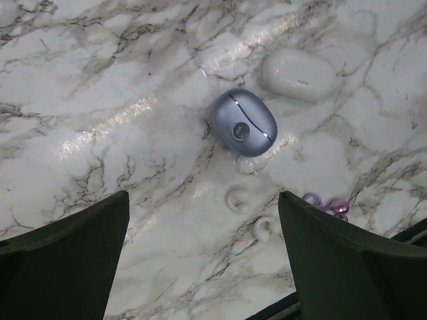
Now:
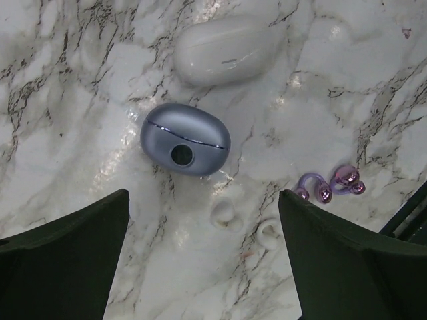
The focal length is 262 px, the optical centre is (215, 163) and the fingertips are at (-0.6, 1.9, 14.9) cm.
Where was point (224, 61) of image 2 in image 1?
[300, 80]
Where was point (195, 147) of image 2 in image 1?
[253, 129]
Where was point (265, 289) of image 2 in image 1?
[237, 277]
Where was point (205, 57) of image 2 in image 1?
[288, 70]
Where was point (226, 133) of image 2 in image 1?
[276, 131]
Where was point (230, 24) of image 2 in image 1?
[314, 59]
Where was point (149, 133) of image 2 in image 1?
[225, 103]
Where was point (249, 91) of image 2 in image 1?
[299, 112]
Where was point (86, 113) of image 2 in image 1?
[177, 68]
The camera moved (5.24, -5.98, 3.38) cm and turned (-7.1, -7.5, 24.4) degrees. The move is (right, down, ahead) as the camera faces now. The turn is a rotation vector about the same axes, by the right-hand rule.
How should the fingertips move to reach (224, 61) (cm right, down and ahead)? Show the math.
Match in image 1: (300, 80)
Lens distortion: small
With the camera's turn undone = (300, 80) rotated by (7.1, 7.5, -24.4) degrees = (290, 0)
Shift in x = 290 - 224 = 66 px
Pixels from centre = 290 - 215 = 75 px
Depth = (focal length · move right - pixels from centre · move ahead) / shift = (262 · 5.24 - 75 · 3.38) / 66 = (1372.88 - 253.5) / 66 = 1119.38 / 66 = 17.0 cm
Right of the camera = (x - centre x) · depth / focal length = (224 - 215) · 17.0 / 262 = 0.6 cm
Down from the camera = (y - centre y) · depth / focal length = (61 - 163) · 17.0 / 262 = -6.6 cm
Offset = (right, down, depth) - fingertips = (0.6, -6.6, 17.0) - (-0.6, 1.9, 14.9) = (1.2, -8.5, 2.1) cm
Between the fingers? no
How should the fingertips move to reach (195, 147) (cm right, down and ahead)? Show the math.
Match in image 1: (253, 129)
Lens distortion: small
With the camera's turn undone = (253, 129) rotated by (7.1, 7.5, -24.4) degrees = (264, 74)
Shift in y = 74 - 147 = -73 px
Pixels from centre = 74 - 163 = -89 px
Depth = (focal length · move down - pixels from centre · move ahead) / shift = (262 · (-5.98) - (-89) · 3.38) / (-73) = (-1566.76 - (-300.82)) / (-73) = -1265.94 / (-73) = 17.3 cm
Right of the camera = (x - centre x) · depth / focal length = (195 - 215) · 17.3 / 262 = -1.3 cm
Down from the camera = (y - centre y) · depth / focal length = (147 - 163) · 17.3 / 262 = -1.1 cm
Offset = (right, down, depth) - fingertips = (-1.3, -1.1, 17.3) - (-0.6, 1.9, 14.9) = (-0.7, -3.0, 2.4) cm
Between the fingers? no
